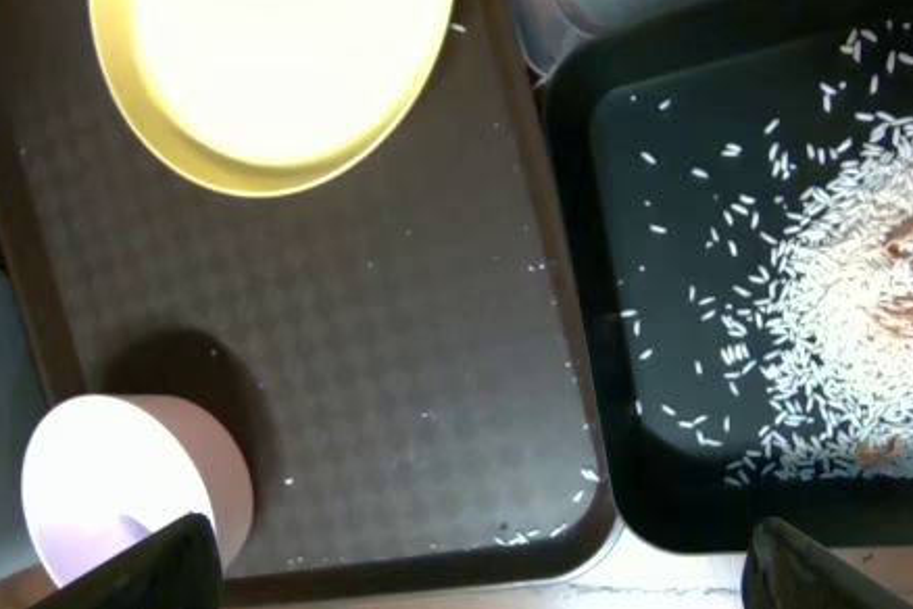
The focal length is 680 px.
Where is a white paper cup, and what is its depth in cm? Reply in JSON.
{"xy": [134, 457], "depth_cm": 36.0}
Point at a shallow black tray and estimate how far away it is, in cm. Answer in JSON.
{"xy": [736, 59], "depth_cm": 25.1}
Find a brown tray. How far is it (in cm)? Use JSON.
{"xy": [351, 309], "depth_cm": 31.8}
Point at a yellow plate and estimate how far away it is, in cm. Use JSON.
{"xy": [267, 51], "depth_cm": 31.1}
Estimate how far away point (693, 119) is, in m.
0.26
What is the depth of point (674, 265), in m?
0.27
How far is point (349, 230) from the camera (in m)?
0.31
